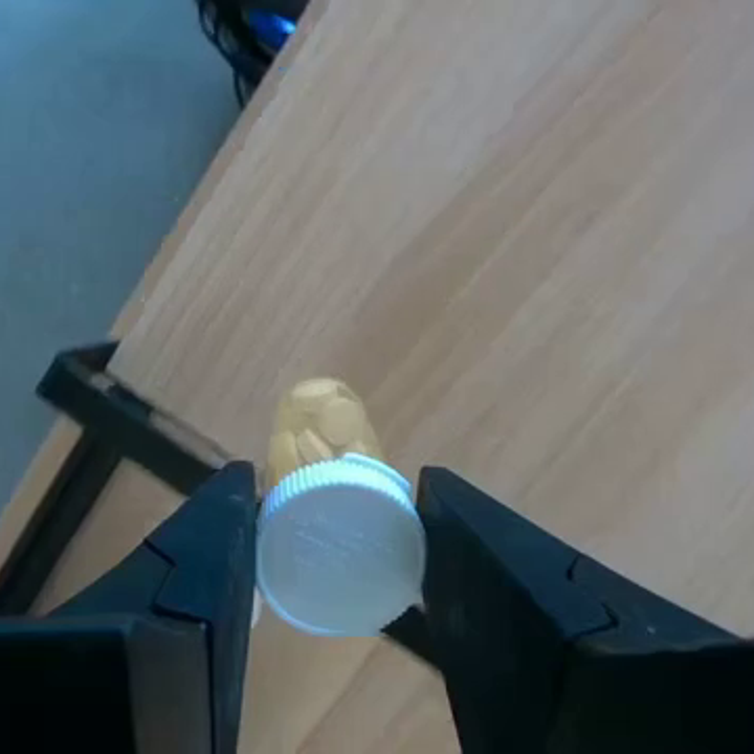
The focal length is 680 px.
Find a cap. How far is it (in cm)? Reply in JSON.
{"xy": [342, 551], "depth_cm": 9.7}
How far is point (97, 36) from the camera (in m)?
1.097
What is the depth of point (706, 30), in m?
0.153
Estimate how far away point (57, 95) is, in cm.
111.7
